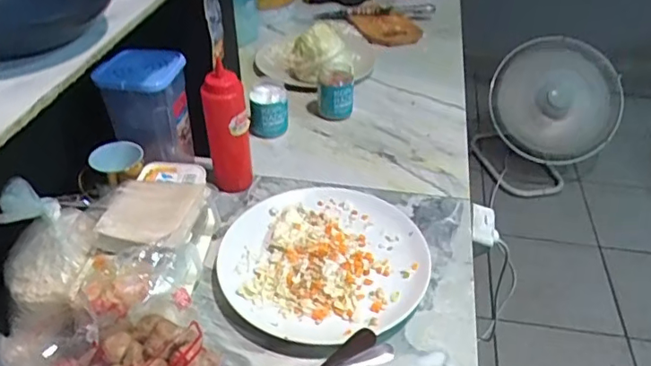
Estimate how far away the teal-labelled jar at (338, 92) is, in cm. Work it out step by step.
Edges: (336, 69), (336, 121)
Actual size ≈ 9.6 cm
Apparent size = 121 − 69 = 52 px
Focal length ≈ 550 px
Depth = focal length × actual size / apparent size = 550 × 9.6 / 52 = 101.5 cm
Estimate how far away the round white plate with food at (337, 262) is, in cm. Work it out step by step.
Edges: (215, 266), (432, 266)
Actual size ≈ 28.3 cm
Apparent size = 432 − 215 = 217 px
Depth = focal length × actual size / apparent size = 550 × 28.3 / 217 = 71.7 cm
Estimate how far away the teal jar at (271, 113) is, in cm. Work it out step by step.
Edges: (267, 80), (269, 139)
Actual size ≈ 10.1 cm
Apparent size = √((269 − 267)² + (139 − 80)²) = 59 px
Depth = focal length × actual size / apparent size = 550 × 10.1 / 59 = 94.2 cm
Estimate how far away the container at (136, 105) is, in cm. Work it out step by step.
Edges: (145, 49), (146, 162)
Actual size ≈ 16.2 cm
Apparent size = √((146 − 145)² + (162 − 49)²) = 113 px
Depth = focal length × actual size / apparent size = 550 × 16.2 / 113 = 78.8 cm
